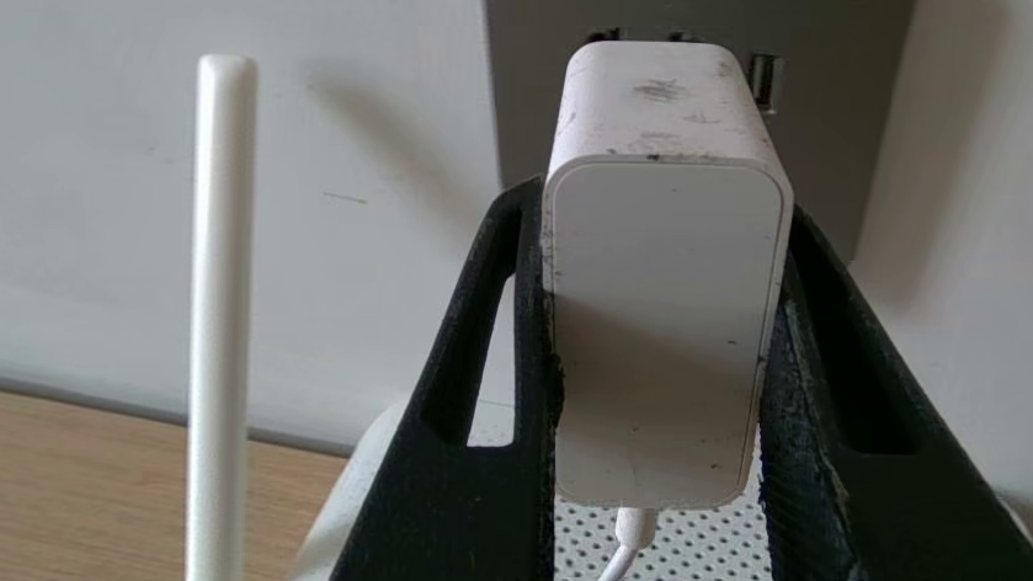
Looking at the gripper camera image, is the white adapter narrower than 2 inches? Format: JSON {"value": true}
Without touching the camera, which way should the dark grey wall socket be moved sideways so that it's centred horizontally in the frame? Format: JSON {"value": "left"}
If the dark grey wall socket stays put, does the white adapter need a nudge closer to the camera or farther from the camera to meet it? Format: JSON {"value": "farther"}
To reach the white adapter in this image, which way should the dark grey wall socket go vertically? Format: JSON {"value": "down"}
